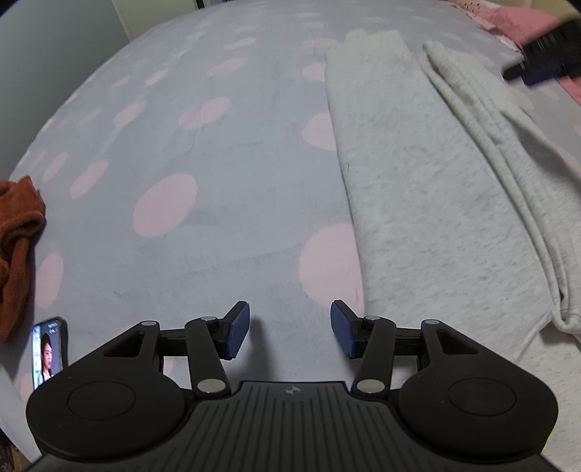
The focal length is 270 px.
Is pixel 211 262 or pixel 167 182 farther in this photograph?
pixel 167 182

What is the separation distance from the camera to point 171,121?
0.314 m

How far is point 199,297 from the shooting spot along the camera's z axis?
188 millimetres

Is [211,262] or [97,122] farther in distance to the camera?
[97,122]

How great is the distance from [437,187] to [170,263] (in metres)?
0.214

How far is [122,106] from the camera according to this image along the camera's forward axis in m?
0.388

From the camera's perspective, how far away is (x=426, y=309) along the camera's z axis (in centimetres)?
13.4

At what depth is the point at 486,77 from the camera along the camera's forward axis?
0.786ft

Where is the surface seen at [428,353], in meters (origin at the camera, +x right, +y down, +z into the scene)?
(0.042, 0.034, 0.072)

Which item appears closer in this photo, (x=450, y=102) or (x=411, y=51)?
(x=450, y=102)

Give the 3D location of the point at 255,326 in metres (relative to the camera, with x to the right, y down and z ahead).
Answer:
(-0.025, 0.055, 0.172)

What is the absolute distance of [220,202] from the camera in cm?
22.7

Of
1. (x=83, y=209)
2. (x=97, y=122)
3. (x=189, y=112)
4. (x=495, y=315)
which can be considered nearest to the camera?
(x=495, y=315)

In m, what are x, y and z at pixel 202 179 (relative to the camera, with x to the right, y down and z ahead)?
(-0.087, -0.062, 0.244)

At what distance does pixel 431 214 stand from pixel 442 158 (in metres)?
0.058

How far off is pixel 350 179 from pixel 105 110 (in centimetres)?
52.2

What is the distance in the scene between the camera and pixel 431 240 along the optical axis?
0.155 metres

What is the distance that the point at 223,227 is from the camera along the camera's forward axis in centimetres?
21.3

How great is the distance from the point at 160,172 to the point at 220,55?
33.6 cm

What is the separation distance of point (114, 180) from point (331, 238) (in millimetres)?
267

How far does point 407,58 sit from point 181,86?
349 mm

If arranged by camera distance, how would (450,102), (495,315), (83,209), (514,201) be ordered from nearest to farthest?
(495,315) < (514,201) < (450,102) < (83,209)

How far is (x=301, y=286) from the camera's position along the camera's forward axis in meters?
0.181
